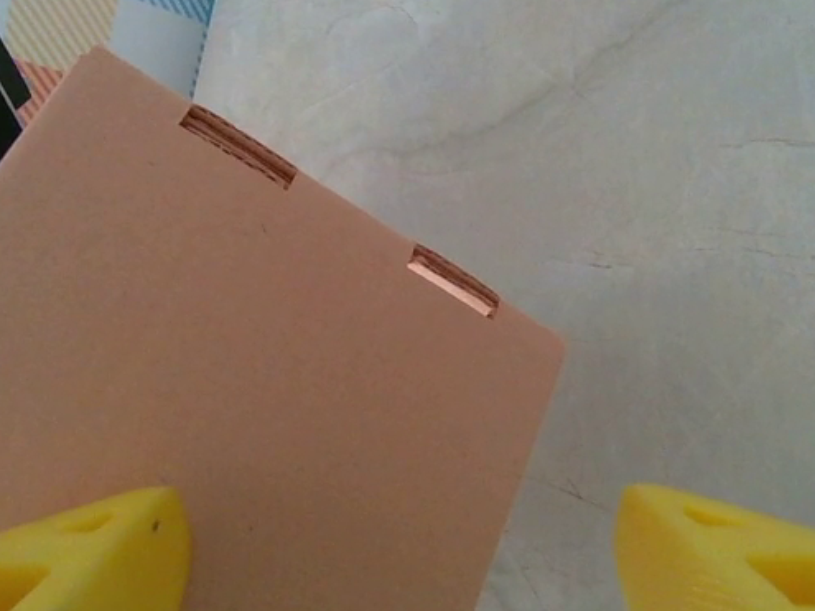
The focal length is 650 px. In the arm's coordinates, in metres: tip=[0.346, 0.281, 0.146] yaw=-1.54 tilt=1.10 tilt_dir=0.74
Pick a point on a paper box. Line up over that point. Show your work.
Paper box: at (150, 307)
Where the gripper would land: (467, 515)
Gap right in the image ≈ -0.015 m
Gap up in the image ≈ 0.029 m
Image right, in the arm's axes = (cos(yaw), sin(yaw)) = (cos(-1.54), sin(-1.54)) = (0.031, -1.000)
Image up, in the arm's axes = (-sin(yaw), cos(yaw)) = (1.000, 0.031)
Move = gap right × image right + gap up × image up = -0.015 × (0.031, -1.000) + 0.029 × (1.000, 0.031) = (0.029, 0.016) m
Target = tip + move = (0.346, 0.281) + (0.029, 0.016) = (0.375, 0.297) m
Distance to move = √(0.029² + 0.016²) = 0.033 m
Lined up before the move (within 0.02 m)? 0.033 ≥ 0.02, so no
